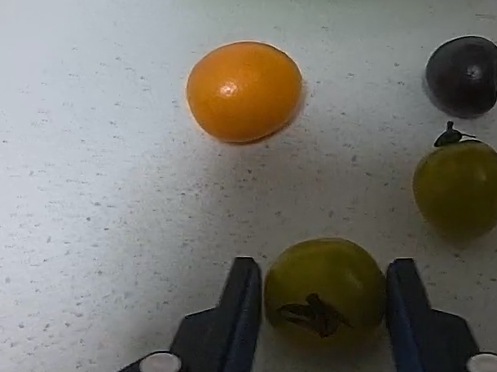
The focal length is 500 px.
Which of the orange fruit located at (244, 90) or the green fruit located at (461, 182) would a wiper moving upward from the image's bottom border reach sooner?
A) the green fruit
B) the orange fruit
A
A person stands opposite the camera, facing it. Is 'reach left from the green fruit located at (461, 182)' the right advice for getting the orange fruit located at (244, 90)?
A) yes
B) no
B
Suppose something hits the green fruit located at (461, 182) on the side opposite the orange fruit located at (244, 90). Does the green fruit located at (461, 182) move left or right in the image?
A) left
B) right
A
